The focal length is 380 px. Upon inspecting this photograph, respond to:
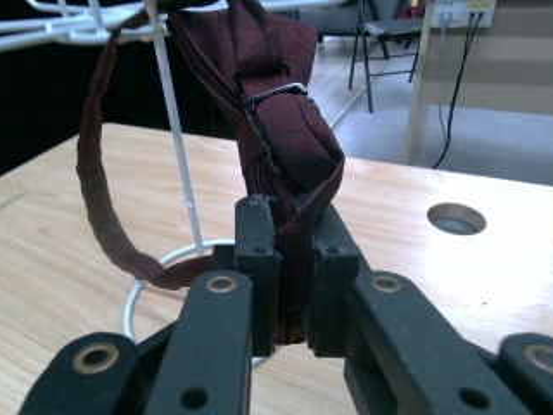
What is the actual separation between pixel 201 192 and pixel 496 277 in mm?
288

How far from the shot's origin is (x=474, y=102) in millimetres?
1379

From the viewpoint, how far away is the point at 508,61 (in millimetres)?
1264

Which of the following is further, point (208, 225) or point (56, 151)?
point (56, 151)

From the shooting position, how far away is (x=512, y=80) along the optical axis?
4.240ft

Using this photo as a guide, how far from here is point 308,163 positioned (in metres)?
0.09

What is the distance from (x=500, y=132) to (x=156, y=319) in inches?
81.49

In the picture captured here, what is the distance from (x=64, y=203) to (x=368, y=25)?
2395 mm

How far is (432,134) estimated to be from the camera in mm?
1580

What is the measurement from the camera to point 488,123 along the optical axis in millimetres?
1989

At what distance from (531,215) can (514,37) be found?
1.14 metres

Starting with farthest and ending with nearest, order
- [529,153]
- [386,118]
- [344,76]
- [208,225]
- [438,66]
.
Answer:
1. [344,76]
2. [386,118]
3. [529,153]
4. [438,66]
5. [208,225]

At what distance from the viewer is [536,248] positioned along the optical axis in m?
0.32

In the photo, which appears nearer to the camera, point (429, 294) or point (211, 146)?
point (429, 294)

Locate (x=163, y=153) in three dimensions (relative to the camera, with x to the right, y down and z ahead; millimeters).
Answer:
(-156, -75, 508)

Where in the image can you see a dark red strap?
[266,104]

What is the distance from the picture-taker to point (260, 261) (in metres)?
0.08

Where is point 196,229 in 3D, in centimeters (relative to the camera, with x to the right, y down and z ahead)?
(-5.7, 1.5, 26.1)
